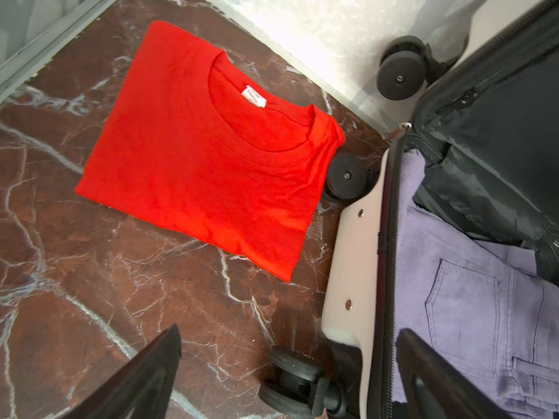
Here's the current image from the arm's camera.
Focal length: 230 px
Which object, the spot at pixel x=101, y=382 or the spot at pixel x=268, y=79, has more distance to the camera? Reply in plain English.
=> The spot at pixel x=268, y=79 sits farther back.
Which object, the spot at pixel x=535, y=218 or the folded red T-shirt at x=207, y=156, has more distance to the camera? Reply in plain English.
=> The spot at pixel x=535, y=218 sits farther back.
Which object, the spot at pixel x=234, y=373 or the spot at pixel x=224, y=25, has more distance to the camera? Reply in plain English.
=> The spot at pixel x=224, y=25 sits farther back.
